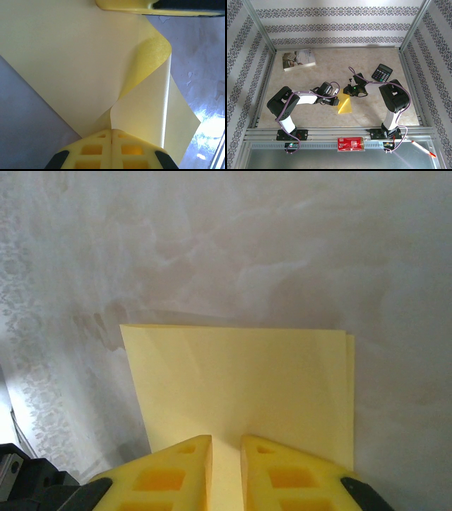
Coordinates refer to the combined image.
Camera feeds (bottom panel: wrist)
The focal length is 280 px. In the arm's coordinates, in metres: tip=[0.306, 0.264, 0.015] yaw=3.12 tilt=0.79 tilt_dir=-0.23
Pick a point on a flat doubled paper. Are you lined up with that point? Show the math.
Flat doubled paper: at (240, 383)
Spot straight below the gripper: (234, 444)
Gap right in the picture ≈ 0.002 m
Gap up in the picture ≈ 0.024 m
Picture right, in the arm's axes = (cos(yaw), sin(yaw)) = (cos(3.12), sin(3.12)) = (-1.000, 0.022)
Picture up, in the arm's axes = (-sin(yaw), cos(yaw)) = (-0.022, -1.000)
Move = gap right * picture right + gap up * picture up = 0.002 * (-1.000, 0.022) + 0.024 * (-0.022, -1.000) = (-0.003, -0.024) m
Goal = tip + move = (0.306, 0.264) + (-0.003, -0.024) = (0.303, 0.240) m
Length of the move = sqrt((-0.003)^2 + (-0.024)^2) = 0.024 m
Lined up (within 0.02 m)? 0.024 >= 0.02, so no
